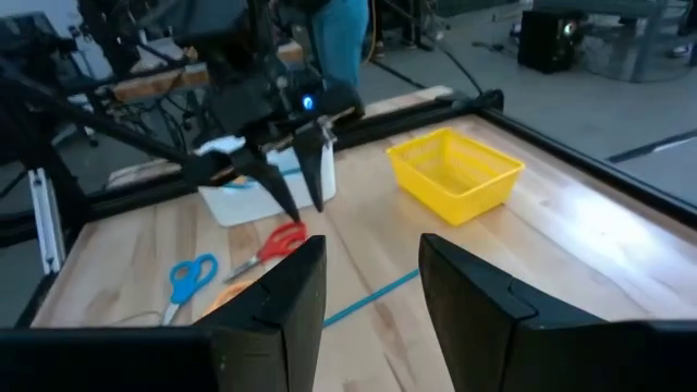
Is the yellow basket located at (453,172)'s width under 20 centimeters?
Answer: Yes.
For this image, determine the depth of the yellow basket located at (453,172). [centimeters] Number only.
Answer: 53.4
